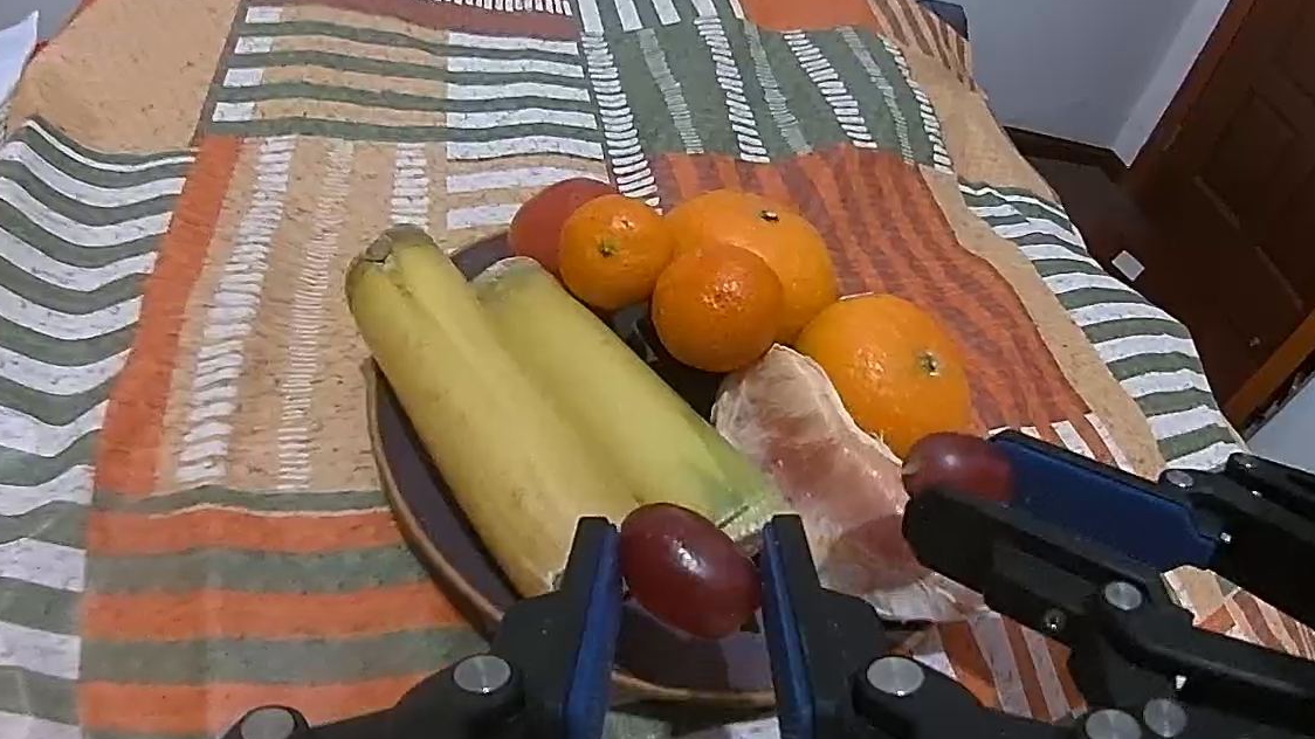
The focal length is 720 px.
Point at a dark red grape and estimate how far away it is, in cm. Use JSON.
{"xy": [689, 566], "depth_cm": 11.5}
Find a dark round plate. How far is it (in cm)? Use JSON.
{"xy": [417, 503], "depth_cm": 16.1}
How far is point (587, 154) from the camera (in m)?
0.33
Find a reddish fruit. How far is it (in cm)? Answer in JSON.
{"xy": [544, 218], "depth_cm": 22.7}
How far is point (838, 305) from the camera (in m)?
0.22
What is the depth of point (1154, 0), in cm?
151.8
